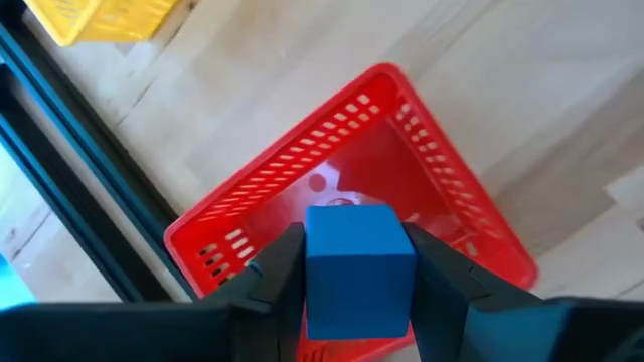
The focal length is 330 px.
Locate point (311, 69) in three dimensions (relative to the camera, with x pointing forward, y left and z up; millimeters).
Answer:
(207, 8, 73)

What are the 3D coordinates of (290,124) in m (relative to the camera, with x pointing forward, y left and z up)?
(0.217, 0.023, 0.040)

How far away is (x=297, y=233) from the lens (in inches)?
3.75

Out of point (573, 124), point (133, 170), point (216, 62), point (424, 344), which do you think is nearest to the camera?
point (424, 344)

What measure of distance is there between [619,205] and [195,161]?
10.32 inches

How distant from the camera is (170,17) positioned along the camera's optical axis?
22.6cm

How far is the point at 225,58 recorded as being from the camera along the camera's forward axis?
221 mm

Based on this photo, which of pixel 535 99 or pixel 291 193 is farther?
pixel 291 193

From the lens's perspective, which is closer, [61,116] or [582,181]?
[582,181]

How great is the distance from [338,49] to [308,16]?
0.029 meters

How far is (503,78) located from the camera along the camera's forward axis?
0.178 metres

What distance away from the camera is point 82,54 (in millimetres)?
251

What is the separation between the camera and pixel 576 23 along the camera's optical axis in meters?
0.165

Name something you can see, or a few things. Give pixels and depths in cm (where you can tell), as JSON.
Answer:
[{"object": "red mesh basket", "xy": [303, 142]}, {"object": "blue cube", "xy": [359, 263], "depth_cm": 8.2}]

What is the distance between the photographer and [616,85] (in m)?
0.165

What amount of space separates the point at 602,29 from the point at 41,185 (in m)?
0.392

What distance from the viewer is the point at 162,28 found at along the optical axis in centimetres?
22.9

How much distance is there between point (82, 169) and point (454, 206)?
28.6cm
